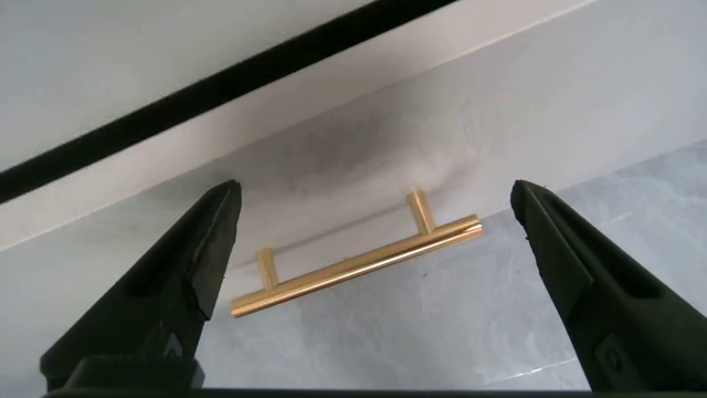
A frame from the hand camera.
### Does the point at <284, 366> appear deeper in the image than the point at <456, 341>? Yes or no?
Yes

### What distance separates the point at <438, 375> from the camera? No need to be exact. Don't use digits.
Five hundred seventy-two millimetres

### How far into the scene is the point at <276, 344>, counting from the camera? No need to be exact. Don't use digits.
Six hundred twenty-seven millimetres

### What distance separates the point at <442, 354> from the camera? No need to be exact. Don't use digits.
Five hundred thirty-three millimetres

### i need the depth for the point at <446, 366>
No need to be exact. Don't use digits.
Five hundred forty-nine millimetres

### Please estimate how far the point at <276, 344> lies from the point at <456, 341>. No need to be exact. Don't use digits.
Three hundred seven millimetres

